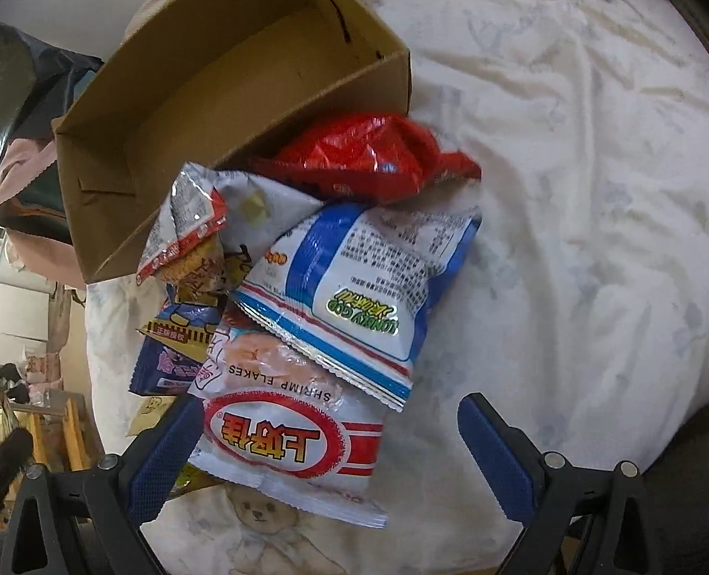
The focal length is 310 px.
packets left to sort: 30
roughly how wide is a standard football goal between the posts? A standard football goal is about 7.32 metres wide.
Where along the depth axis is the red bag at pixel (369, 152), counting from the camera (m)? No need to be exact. Approximately 0.13 meters
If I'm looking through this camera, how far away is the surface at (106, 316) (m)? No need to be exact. Approximately 0.29 meters
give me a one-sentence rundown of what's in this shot Several colorful snack packets lie on a pale patterned cloth next to an open cardboard box, with two gripper fingers reaching in from the bottom.
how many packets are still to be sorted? 30 packets
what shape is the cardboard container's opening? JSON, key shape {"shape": "rectangular"}
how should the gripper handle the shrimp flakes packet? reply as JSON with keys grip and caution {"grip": "pinch gently by a sealed edge", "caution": "squeezing hard could crush the contents or pop the bag"}
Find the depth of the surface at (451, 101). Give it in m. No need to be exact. Approximately 0.19 meters
